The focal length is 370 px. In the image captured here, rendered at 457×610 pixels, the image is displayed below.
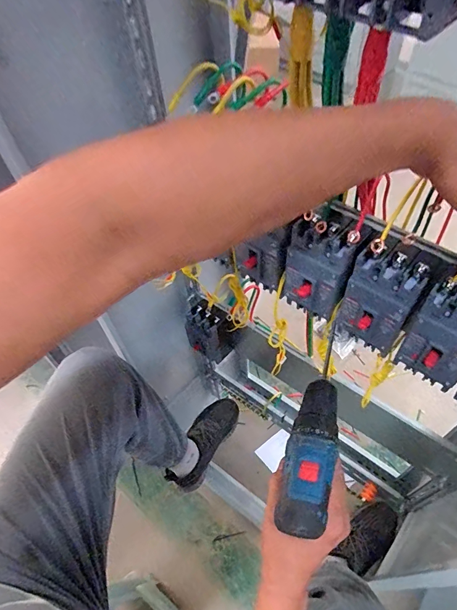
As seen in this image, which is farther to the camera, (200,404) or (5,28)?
(200,404)

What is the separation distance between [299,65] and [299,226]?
0.463 feet

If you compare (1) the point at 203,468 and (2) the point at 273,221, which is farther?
(1) the point at 203,468

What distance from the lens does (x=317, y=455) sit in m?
0.309

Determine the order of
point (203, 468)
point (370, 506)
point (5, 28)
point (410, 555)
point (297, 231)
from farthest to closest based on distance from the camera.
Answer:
point (203, 468) > point (370, 506) > point (410, 555) > point (5, 28) > point (297, 231)

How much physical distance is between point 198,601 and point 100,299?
3.458ft

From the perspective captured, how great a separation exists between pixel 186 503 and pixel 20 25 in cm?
112.2

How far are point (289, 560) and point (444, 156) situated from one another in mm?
370

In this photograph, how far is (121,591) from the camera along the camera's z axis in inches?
31.99

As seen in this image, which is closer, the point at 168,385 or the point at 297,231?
the point at 297,231

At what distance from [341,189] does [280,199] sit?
0.178ft

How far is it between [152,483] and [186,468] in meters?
0.369

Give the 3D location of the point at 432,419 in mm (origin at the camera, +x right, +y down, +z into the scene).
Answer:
(716, 404, 1170)

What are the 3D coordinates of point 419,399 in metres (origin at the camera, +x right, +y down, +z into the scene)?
(0.687, 0.346, 1.221)

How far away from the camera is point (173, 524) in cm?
107.7

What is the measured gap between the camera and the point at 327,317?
47.7cm

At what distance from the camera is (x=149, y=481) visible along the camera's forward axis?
116.0cm

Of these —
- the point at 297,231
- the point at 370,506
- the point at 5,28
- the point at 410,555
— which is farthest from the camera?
the point at 370,506

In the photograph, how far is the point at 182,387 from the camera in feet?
3.440

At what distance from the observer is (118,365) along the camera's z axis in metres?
0.614

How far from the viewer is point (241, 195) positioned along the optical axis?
0.833 ft

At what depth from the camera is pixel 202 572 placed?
0.957 metres

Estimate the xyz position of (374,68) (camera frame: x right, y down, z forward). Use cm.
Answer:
(12.3, -18.9, 33.5)
